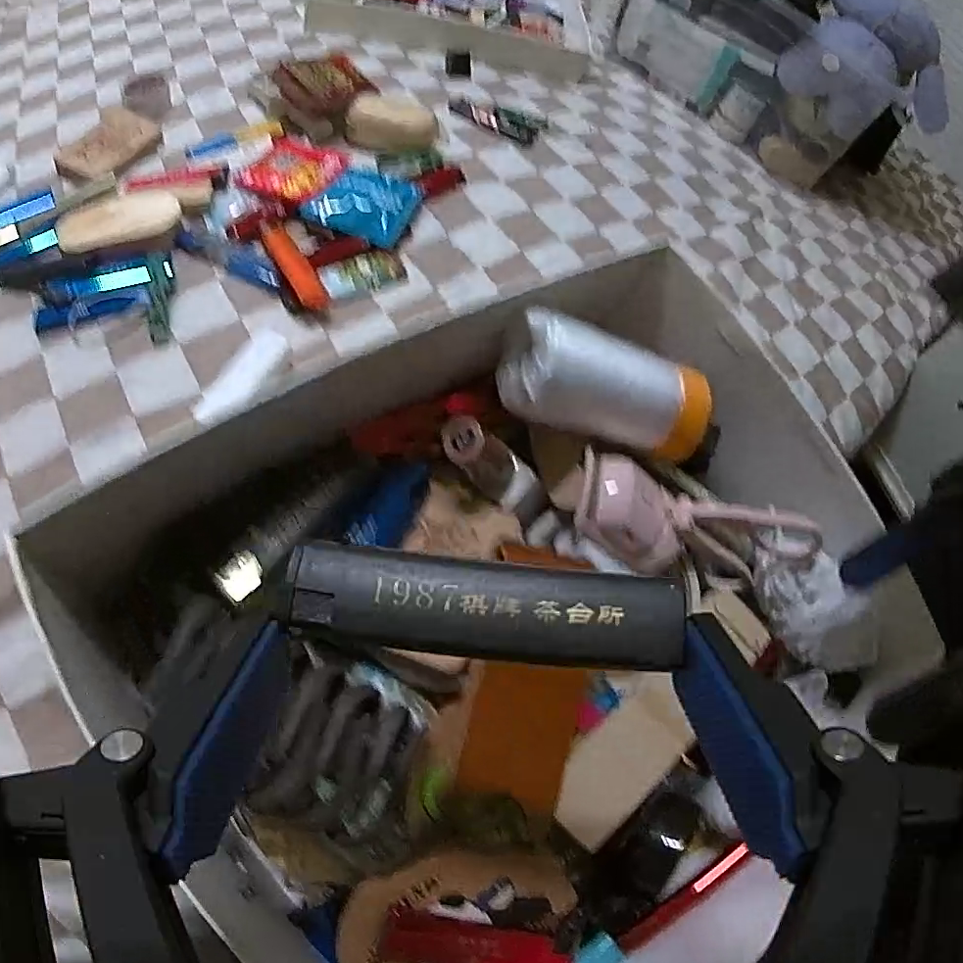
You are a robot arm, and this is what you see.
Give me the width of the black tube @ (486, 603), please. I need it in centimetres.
The black tube @ (486, 603): about 1.8 cm.
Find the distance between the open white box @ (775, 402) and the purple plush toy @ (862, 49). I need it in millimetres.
The distance is about 519 mm.
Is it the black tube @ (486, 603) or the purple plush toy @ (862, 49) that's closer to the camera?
the black tube
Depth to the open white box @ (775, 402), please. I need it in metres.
That's 0.270 m.
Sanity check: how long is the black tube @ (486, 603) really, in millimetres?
76 mm end to end.
